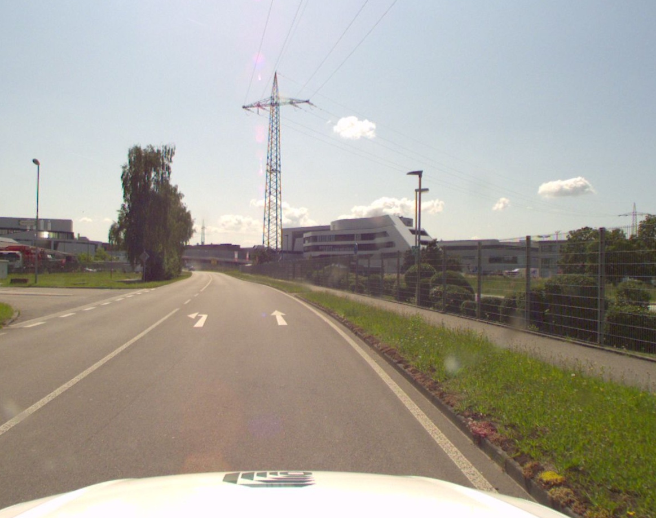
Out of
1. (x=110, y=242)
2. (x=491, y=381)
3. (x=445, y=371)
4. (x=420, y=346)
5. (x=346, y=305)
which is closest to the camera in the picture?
(x=491, y=381)

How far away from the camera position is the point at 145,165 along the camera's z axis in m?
54.6

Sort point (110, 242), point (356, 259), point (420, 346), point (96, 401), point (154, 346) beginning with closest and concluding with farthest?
point (96, 401)
point (420, 346)
point (154, 346)
point (356, 259)
point (110, 242)

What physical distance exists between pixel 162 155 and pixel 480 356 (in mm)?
53503

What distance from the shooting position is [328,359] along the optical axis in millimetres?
8802

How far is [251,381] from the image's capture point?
722 centimetres

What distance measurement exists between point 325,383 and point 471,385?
1.91 meters

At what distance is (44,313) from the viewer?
59.2ft

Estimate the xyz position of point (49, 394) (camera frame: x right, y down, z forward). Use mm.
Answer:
(-3394, 1625, 6251)

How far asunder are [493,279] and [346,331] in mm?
4239

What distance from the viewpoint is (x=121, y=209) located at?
5471cm

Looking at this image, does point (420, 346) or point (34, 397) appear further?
point (420, 346)

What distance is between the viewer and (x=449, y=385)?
20.7 ft

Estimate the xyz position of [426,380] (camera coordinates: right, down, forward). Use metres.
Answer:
(1.14, 1.44, 6.77)

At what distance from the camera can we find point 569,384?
644cm

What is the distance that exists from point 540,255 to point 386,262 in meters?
12.5

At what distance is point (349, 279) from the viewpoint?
32121 mm

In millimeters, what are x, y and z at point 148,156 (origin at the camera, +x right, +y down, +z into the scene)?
(-18698, -10394, 54684)

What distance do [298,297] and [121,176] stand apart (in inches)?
1445

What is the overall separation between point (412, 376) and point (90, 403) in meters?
3.99

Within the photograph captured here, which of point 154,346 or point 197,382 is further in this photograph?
point 154,346

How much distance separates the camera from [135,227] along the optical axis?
5426cm

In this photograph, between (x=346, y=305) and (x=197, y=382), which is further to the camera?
(x=346, y=305)
